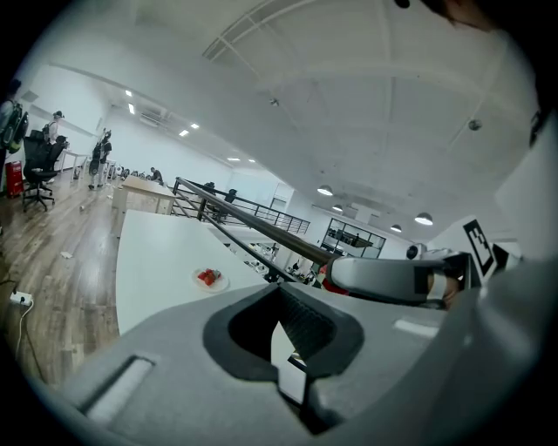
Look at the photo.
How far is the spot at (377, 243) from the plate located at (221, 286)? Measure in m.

Estimated: 8.07 meters.

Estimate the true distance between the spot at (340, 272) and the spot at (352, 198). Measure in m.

I get 7.34 meters.

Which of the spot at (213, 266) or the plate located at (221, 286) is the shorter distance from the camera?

The nearer one is the plate located at (221, 286).

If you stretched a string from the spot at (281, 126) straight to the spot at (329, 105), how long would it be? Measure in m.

Roughly 1.44 meters in a straight line.

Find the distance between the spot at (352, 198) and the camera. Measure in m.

Maybe 6.25 meters.

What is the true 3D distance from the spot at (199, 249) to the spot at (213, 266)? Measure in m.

That's roughly 0.16 meters.

